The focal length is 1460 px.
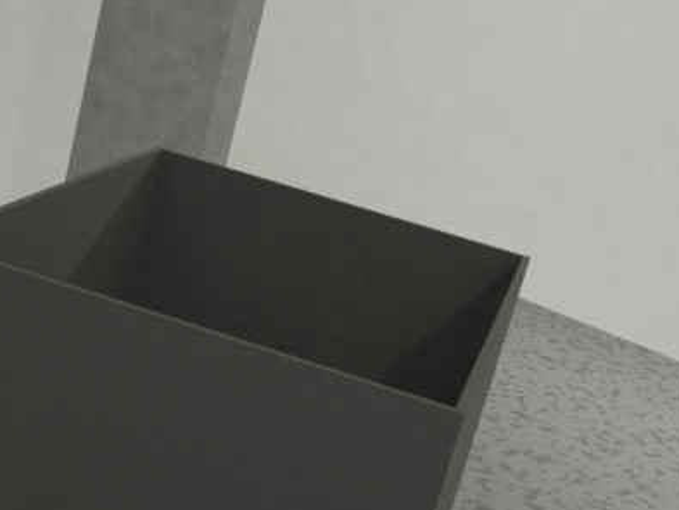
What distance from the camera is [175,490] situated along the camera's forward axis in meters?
0.753

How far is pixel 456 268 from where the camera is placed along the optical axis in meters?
1.105

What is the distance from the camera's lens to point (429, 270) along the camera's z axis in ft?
3.641

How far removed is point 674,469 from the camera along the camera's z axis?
141.1cm

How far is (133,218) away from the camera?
43.88 inches

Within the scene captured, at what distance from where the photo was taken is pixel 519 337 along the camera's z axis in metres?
1.719

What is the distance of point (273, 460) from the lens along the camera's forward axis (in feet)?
2.423

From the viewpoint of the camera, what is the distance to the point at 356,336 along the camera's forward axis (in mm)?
1131
